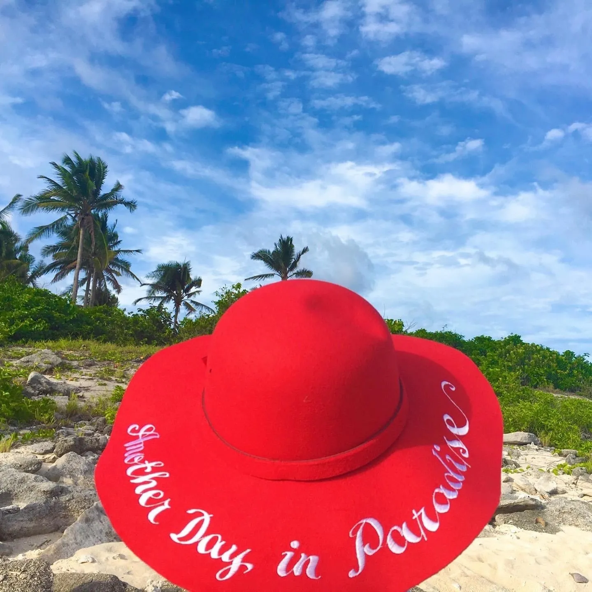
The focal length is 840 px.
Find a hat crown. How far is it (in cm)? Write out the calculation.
Location: (299, 372)
Opposite edges: (203, 393), (393, 352)
Apparent size = √((393 - 203)² + (393 - 352)²) = 194 px
Physical size ≈ 18.1 cm
Distance from the camera = focal length · physical size / apparent size = 840 · 18.1 / 194 = 78.4 cm
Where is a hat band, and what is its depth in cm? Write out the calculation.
Location: (307, 465)
Opposite edges: (219, 456), (395, 440)
Apparent size = √((395 - 219)² + (456 - 440)²) = 177 px
Physical size ≈ 16.4 cm
Distance from the camera = focal length · physical size / apparent size = 840 · 16.4 / 177 = 77.8 cm
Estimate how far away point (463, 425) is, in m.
0.813
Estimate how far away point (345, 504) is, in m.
0.774
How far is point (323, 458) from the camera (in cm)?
77.6
